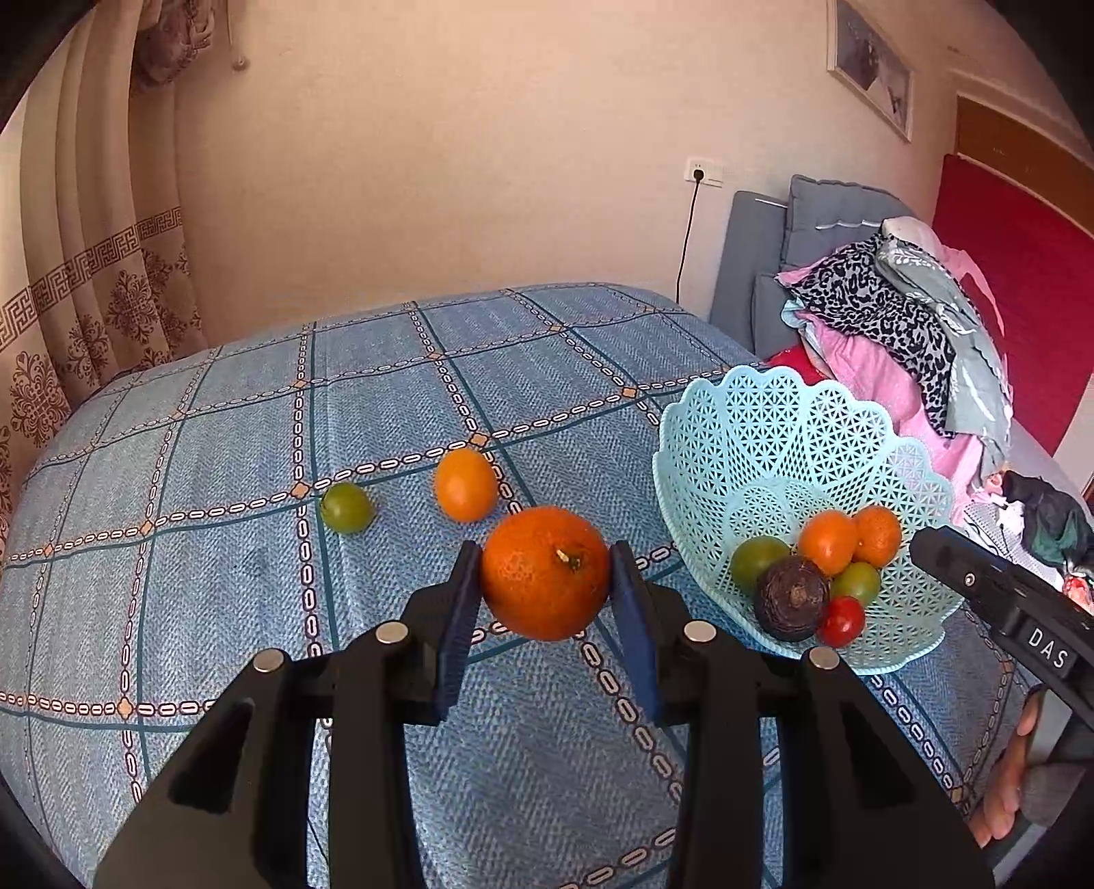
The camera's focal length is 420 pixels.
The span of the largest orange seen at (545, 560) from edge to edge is 3 cm.
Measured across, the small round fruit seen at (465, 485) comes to 3 cm.
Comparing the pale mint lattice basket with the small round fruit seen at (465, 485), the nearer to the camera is the small round fruit.
